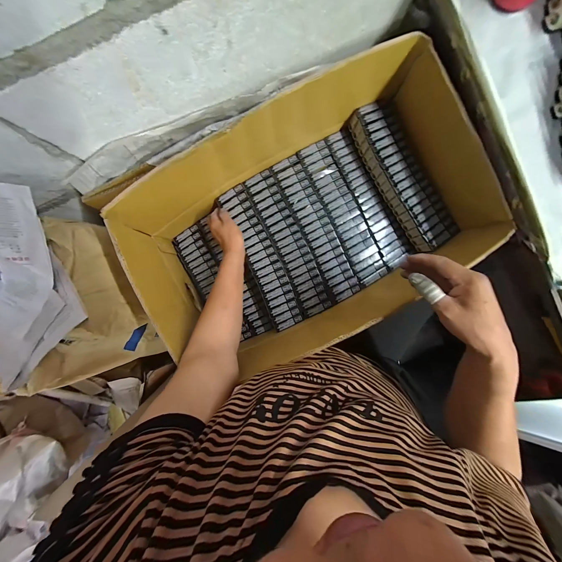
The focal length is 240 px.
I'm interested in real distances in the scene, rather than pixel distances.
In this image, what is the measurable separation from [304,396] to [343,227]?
398mm

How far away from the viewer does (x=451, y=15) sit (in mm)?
336

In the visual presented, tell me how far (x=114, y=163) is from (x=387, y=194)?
1.809ft

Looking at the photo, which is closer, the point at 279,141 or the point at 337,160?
the point at 279,141

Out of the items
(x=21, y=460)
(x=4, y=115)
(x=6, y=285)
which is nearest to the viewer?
(x=4, y=115)

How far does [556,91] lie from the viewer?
333mm

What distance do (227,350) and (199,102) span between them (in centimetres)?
40.9

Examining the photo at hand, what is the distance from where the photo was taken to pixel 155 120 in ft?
1.296

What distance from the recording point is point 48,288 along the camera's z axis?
39.0 centimetres

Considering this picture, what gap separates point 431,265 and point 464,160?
25.5cm

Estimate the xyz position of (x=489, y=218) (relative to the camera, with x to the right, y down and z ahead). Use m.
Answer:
(0.368, -0.110, 0.418)

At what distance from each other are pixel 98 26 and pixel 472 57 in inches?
18.65

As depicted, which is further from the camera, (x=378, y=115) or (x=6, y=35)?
(x=378, y=115)

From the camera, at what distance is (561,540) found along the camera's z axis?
63.4 centimetres

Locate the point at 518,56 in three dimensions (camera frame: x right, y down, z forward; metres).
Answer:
(0.338, -0.319, 0.336)

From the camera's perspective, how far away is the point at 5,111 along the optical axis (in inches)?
11.55

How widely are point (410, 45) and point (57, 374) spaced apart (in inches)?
32.93

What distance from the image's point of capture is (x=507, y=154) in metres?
0.345

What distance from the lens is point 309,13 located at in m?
0.323

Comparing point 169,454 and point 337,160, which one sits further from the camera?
point 337,160

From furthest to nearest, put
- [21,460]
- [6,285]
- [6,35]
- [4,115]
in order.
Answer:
1. [21,460]
2. [6,285]
3. [4,115]
4. [6,35]

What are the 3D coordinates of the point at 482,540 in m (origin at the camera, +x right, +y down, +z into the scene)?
(0.154, 0.199, 0.182)

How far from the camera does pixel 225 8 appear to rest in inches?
11.06
